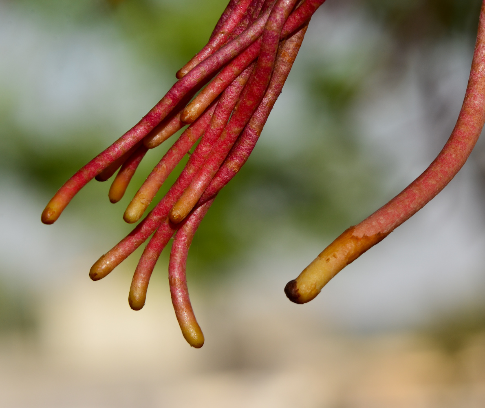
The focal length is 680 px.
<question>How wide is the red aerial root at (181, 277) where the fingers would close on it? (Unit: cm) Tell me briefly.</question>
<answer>Side to side, the width of the red aerial root at (181, 277) is about 0.3 centimetres.</answer>
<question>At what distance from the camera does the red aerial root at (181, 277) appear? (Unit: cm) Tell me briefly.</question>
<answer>The camera sees the red aerial root at (181, 277) at a depth of 11.6 centimetres.</answer>
